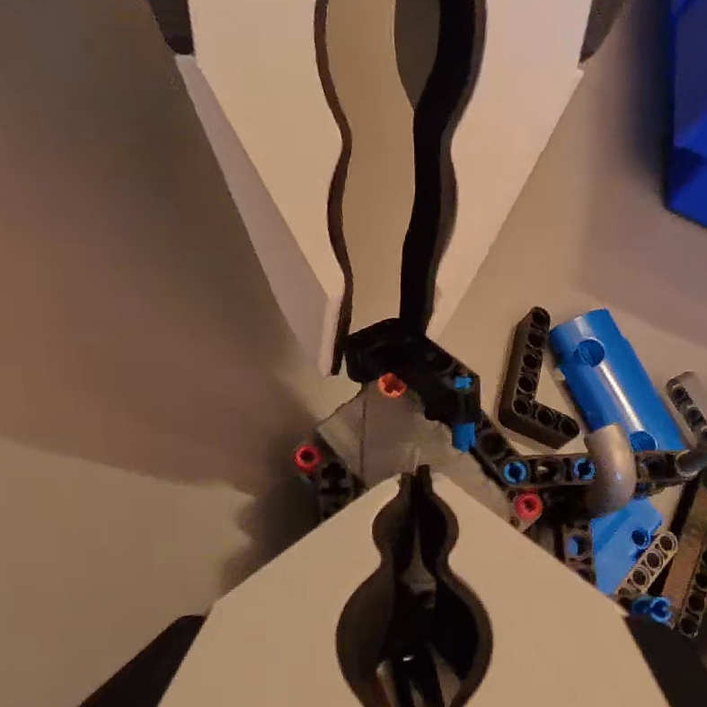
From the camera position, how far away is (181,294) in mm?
199

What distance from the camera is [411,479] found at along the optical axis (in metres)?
0.129

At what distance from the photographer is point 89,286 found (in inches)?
7.57

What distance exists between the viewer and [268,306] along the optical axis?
20.5 cm

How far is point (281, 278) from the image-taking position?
0.490ft

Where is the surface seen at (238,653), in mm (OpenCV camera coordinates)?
(-14, 36, 83)

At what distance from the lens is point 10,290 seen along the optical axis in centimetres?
18.5

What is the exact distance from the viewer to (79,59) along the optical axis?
0.735 ft

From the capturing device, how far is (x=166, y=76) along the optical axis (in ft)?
0.759

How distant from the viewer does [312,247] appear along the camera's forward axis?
5.55 inches
